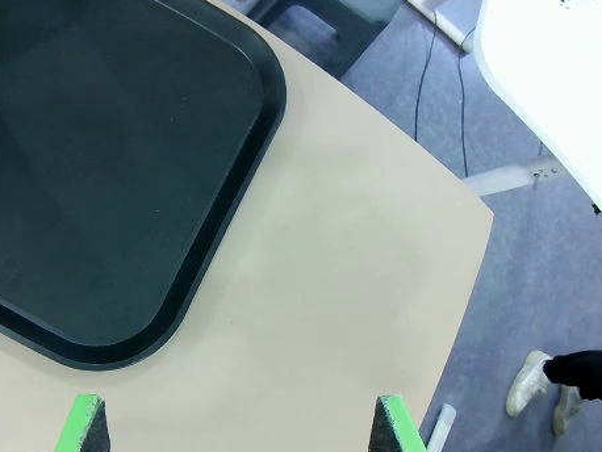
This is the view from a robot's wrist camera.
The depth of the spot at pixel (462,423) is 1.50 m.
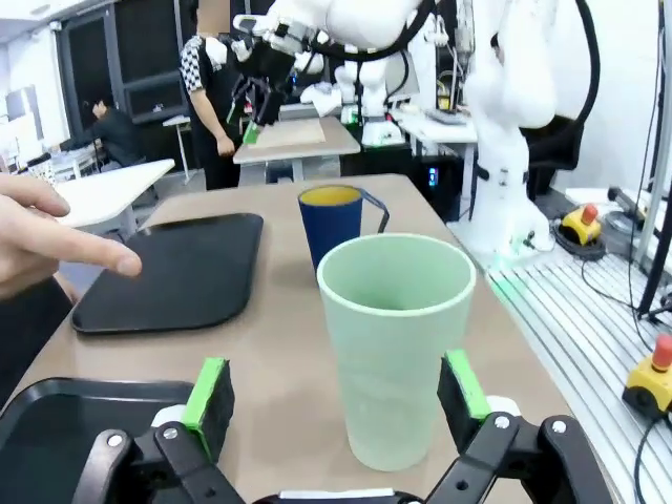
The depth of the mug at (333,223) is 0.43 m.
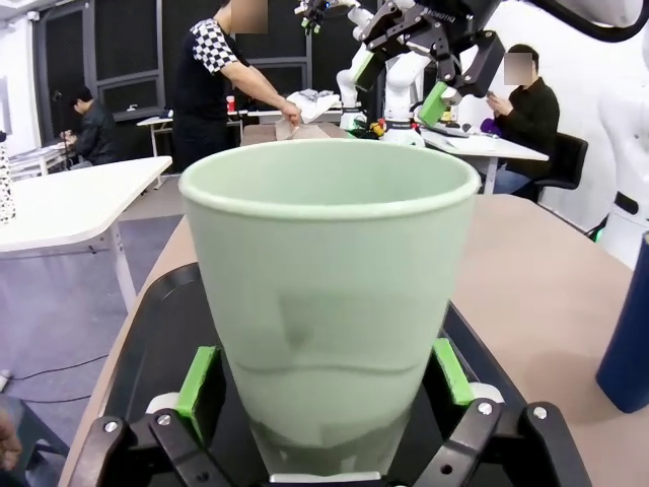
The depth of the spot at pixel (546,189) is 3.08 m.
